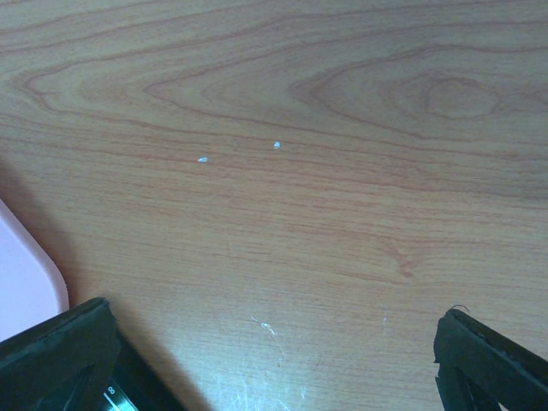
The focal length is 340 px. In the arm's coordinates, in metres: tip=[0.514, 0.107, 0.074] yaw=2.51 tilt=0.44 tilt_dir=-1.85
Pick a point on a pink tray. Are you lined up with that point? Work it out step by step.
Pink tray: at (32, 288)
Where the gripper would land: (299, 274)
Error right in the picture ≈ -0.140 m
Error up in the picture ≈ -0.014 m
Picture right, in the arm's axes = (cos(yaw), sin(yaw)) = (cos(2.51), sin(2.51)) = (-0.807, 0.590)
Picture up, in the arm's axes = (-sin(yaw), cos(yaw)) = (-0.590, -0.807)
Move = error right * picture right + error up * picture up = -0.140 * (-0.807, 0.590) + (-0.014) * (-0.590, -0.807) = (0.121, -0.071) m
New position = tip + move = (0.514, 0.107) + (0.121, -0.071) = (0.635, 0.036) m
Distance to move = sqrt(0.121^2 + (-0.071)^2) = 0.140 m
Lined up (within 0.02 m)? 0.140 >= 0.02, so no
